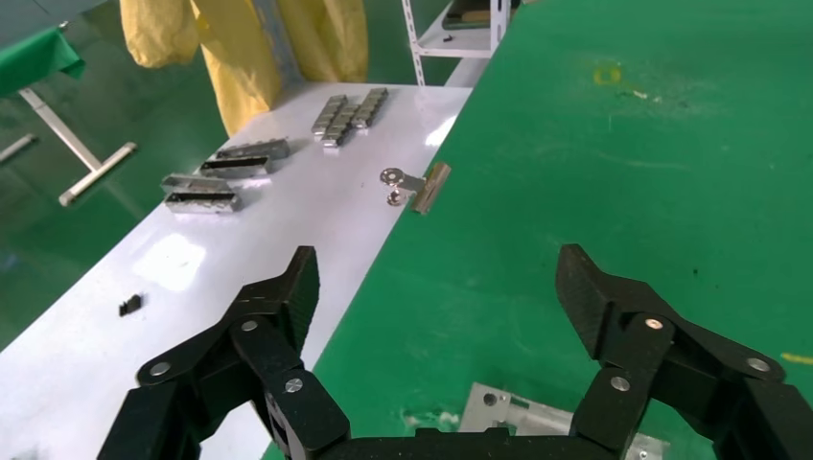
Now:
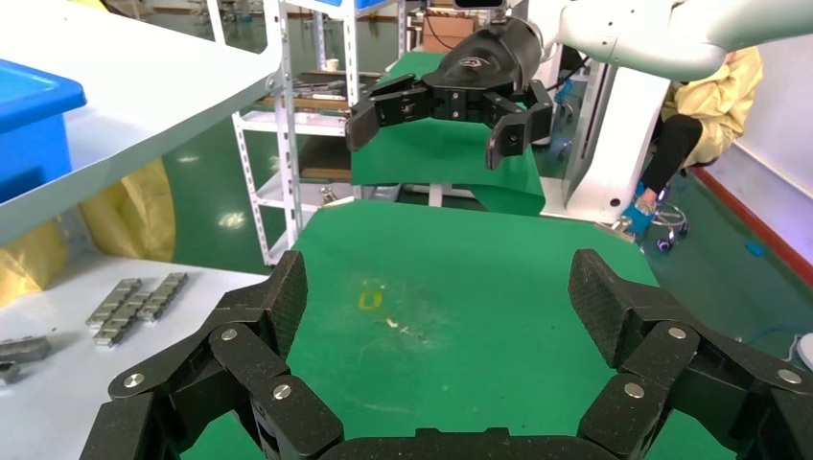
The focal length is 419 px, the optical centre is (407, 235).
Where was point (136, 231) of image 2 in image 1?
[334, 54]
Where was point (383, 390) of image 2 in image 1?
[645, 150]
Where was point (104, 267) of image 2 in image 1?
[312, 91]
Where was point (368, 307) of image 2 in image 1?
[606, 82]
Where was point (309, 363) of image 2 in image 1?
[549, 130]
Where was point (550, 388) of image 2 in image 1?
out of view
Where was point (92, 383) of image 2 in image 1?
[329, 174]
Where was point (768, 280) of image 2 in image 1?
out of view
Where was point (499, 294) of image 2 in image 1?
[784, 61]
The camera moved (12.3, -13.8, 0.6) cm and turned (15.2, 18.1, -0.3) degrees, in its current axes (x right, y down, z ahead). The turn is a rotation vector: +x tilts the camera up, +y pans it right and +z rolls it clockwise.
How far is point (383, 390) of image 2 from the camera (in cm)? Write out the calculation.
Same point in image 1: (645, 150)
Lens distortion: small
Corrected for the turn = (645, 150) rotated by (-15.2, -18.1, 0.3) degrees = (490, 267)
Shift in y = 267 - 390 = -123 px
Pixels from centre = 267 - 235 = 32 px
Depth = (focal length × move down - pixels from centre × move ahead) / shift = (419 × (-13.8) - 32 × 0.6) / (-123) = (-5782.2 - 19.2) / (-123) = -5801.4 / (-123) = 47.2 cm
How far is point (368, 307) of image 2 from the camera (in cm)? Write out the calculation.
Same point in image 1: (606, 82)
Lens distortion: small
Corrected for the turn = (606, 82) rotated by (-15.2, -18.1, 0.3) degrees = (454, 208)
Shift in y = 208 - 307 = -99 px
Pixels from centre = 208 - 235 = -27 px
Depth = (focal length × move down - pixels from centre × move ahead) / shift = (419 × (-13.8) - (-27) × 0.6) / (-99) = (-5782.2 - (-16.2)) / (-99) = -5766 / (-99) = 58.2 cm
